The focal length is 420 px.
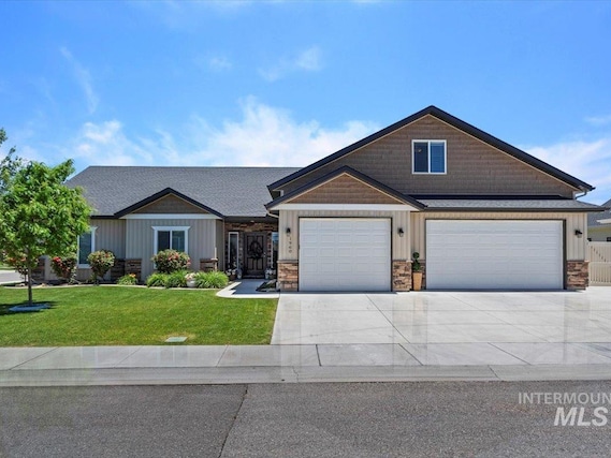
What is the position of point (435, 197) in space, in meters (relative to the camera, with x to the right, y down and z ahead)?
(5.21, -1.25, 16.82)

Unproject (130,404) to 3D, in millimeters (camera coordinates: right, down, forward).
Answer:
(-2117, 2131, 5095)

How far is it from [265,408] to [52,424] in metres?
2.30

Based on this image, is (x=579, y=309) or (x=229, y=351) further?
(x=579, y=309)

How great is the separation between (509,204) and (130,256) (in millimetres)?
15928

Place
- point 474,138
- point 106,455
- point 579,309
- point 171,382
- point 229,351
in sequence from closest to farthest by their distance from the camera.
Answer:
point 106,455, point 171,382, point 229,351, point 579,309, point 474,138

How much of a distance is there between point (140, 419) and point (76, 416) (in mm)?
757

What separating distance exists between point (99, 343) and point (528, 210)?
48.2ft

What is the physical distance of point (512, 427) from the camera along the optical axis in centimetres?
443

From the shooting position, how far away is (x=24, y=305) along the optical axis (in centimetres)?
1242

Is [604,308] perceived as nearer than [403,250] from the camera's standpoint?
Yes

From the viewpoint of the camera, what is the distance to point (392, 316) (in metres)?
10.6

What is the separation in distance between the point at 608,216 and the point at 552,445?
28.0 metres

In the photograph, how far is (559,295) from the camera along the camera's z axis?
14441mm

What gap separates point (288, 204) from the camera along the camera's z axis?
14.9 meters

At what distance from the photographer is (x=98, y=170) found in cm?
2502

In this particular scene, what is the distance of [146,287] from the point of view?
16635mm

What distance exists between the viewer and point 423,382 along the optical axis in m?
5.92

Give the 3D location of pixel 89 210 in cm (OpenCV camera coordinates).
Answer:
(-656, -55, 1280)

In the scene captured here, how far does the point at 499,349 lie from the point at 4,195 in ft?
42.4

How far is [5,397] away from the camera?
535 cm

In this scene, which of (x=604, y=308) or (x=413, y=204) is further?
(x=413, y=204)

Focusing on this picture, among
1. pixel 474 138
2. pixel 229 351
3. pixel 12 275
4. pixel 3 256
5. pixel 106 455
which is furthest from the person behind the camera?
pixel 12 275
